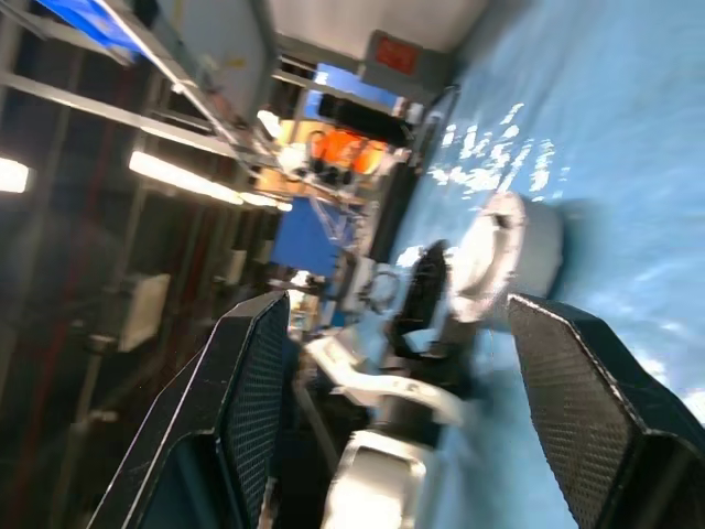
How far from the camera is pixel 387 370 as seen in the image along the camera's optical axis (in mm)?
251

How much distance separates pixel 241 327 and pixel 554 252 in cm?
22.3

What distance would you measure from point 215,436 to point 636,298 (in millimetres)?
204

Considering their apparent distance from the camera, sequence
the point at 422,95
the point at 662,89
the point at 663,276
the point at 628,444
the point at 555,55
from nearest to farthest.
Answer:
the point at 628,444 → the point at 663,276 → the point at 662,89 → the point at 555,55 → the point at 422,95

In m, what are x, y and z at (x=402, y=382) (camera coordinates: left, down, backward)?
(-0.033, 0.071, -0.262)

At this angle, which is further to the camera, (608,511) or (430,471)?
(430,471)

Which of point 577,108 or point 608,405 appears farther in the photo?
point 577,108

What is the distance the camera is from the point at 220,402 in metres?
0.063

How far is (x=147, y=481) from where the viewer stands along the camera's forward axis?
5.5cm

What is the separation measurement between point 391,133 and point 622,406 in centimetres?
88.2

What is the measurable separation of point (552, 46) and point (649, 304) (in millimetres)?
279

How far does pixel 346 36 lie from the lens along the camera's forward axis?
88.4 cm

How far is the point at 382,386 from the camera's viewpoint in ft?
0.935

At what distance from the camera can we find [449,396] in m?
0.270

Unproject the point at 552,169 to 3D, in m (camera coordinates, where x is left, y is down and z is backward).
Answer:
(-0.145, -0.068, -0.305)

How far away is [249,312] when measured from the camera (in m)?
0.084

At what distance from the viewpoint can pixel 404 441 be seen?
0.860 feet

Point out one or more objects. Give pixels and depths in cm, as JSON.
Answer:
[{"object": "housing", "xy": [502, 247], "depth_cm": 26.1}]
